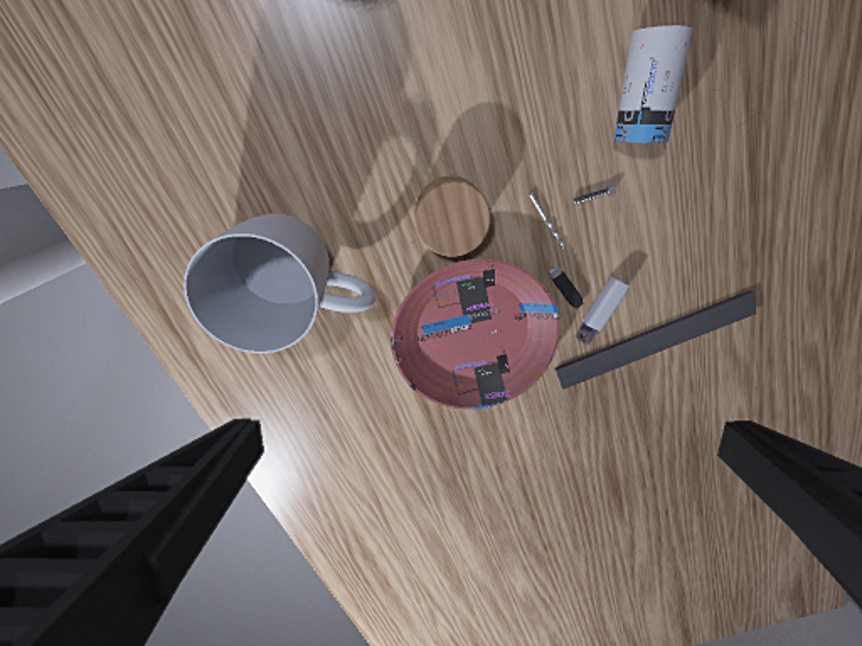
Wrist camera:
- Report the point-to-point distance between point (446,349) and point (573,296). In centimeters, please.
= 11
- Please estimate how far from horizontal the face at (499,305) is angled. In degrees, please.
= 0
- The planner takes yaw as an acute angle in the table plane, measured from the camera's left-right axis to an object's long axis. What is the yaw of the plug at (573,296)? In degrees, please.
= 51
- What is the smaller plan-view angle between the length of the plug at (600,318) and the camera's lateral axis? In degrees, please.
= 66
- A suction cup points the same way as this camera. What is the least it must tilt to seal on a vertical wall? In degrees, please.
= 64
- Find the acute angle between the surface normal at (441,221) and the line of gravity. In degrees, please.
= 0
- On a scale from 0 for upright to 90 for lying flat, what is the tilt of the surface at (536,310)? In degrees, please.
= 54
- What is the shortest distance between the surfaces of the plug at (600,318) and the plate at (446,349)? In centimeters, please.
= 2
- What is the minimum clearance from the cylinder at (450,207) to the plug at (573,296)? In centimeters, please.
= 6
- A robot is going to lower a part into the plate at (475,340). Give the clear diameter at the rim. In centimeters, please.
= 13
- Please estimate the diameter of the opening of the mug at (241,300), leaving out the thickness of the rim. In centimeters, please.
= 7
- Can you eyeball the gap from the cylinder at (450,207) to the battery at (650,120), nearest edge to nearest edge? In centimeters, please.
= 9
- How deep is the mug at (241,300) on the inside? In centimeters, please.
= 7
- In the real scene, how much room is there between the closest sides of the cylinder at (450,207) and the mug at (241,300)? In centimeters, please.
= 5
